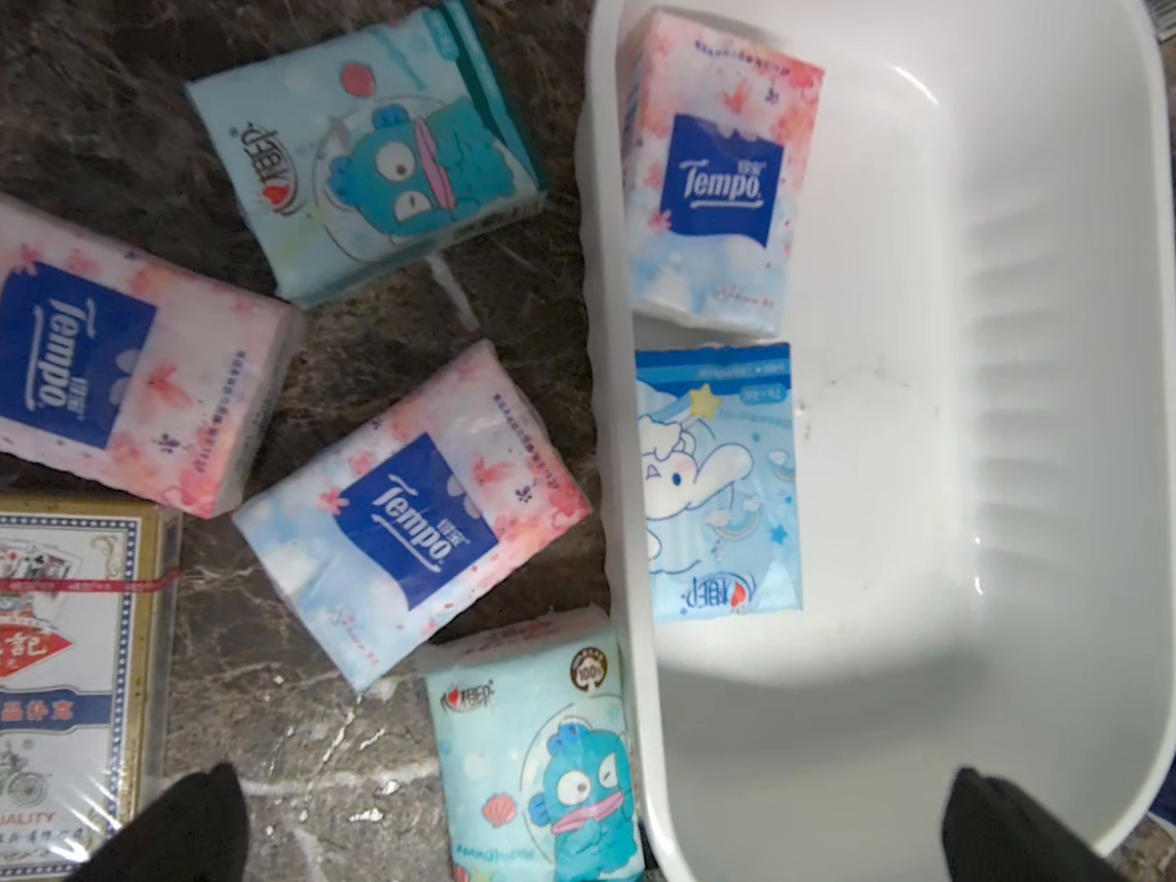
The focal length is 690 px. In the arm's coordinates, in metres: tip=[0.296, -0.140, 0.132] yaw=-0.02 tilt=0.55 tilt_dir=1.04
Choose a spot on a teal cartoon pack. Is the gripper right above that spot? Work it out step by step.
Teal cartoon pack: pixel (377, 151)
Where the gripper would land: (497, 601)
Gap right in the image ≈ -0.033 m
Gap up in the image ≈ 0.112 m
Image right, in the arm's axes = (cos(yaw), sin(yaw)) = (cos(-0.02), sin(-0.02)) = (1.000, -0.020)
Image up, in the arm's axes = (-sin(yaw), cos(yaw)) = (0.020, 1.000)
Move = gap right · image right + gap up · image up = -0.033 · (1.000, -0.020) + 0.112 · (0.020, 1.000) = (-0.031, 0.113) m
New position = tip + move = (0.296, -0.140) + (-0.031, 0.113) = (0.265, -0.027) m
Distance to move = √((-0.031)² + 0.113²) = 0.117 m
Lined up (within 0.02 m)? 0.117 ≥ 0.02, so no
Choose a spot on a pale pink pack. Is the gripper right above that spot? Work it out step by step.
Pale pink pack: pixel (55, 348)
Where the gripper would land: (497, 601)
Gap right in the image ≈ -0.100 m
Gap up in the image ≈ 0.066 m
Image right, in the arm's axes = (cos(yaw), sin(yaw)) = (cos(-0.02), sin(-0.02)) = (1.000, -0.020)
Image up, in the arm's axes = (-sin(yaw), cos(yaw)) = (0.020, 1.000)
Move = gap right · image right + gap up · image up = -0.100 · (1.000, -0.020) + 0.066 · (0.020, 1.000) = (-0.099, 0.068) m
New position = tip + move = (0.296, -0.140) + (-0.099, 0.068) = (0.197, -0.072) m
Distance to move = √((-0.099)² + 0.068²) = 0.120 m
Lined up (within 0.02 m)? 0.120 ≥ 0.02, so no
